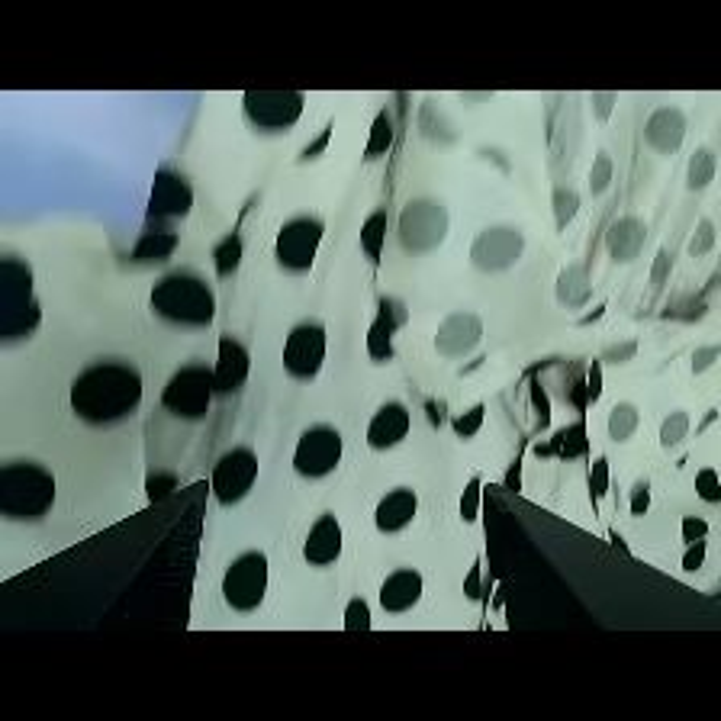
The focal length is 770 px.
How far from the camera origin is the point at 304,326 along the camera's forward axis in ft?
1.124

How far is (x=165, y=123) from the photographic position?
0.302 m

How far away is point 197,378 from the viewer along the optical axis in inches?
12.40

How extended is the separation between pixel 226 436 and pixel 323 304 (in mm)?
72

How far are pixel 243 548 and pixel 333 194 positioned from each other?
16.4cm

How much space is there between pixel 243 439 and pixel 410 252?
11.8 cm

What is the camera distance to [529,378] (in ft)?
1.393

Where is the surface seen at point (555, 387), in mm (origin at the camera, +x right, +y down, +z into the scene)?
(122, 7, 432)

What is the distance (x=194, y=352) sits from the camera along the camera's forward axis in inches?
12.27

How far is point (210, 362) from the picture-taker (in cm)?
31.6

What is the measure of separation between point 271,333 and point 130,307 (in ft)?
0.214

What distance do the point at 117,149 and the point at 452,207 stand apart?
0.516 feet

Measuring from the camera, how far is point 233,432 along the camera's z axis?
13.22 inches

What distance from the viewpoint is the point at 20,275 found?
274 mm

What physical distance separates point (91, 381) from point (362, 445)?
0.449 ft

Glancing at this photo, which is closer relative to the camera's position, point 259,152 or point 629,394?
point 259,152

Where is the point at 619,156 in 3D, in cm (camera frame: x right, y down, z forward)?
(16.3, -12.7, 44.7)

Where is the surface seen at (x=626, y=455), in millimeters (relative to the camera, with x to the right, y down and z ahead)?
(179, 50, 480)

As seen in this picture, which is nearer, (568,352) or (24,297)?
(24,297)

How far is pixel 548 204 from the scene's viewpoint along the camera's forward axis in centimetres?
41.9
